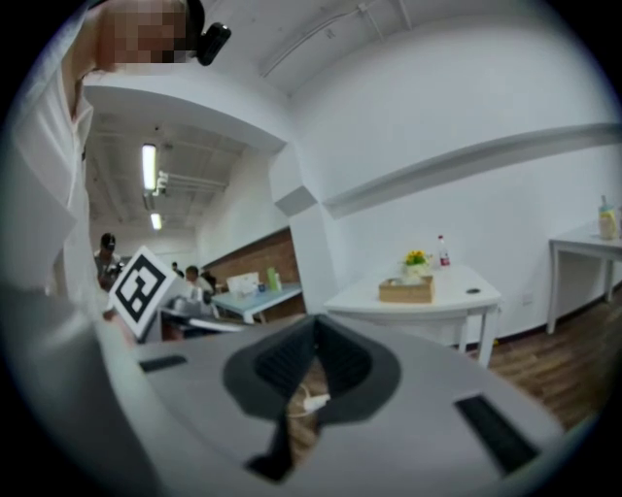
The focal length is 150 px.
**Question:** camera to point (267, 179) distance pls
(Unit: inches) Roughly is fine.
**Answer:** 69 in

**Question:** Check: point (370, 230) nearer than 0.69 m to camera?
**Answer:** nope

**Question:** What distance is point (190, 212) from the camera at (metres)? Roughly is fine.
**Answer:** 3.72 m

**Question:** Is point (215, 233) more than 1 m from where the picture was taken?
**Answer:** yep

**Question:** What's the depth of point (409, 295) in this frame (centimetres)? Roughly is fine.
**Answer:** 51 cm

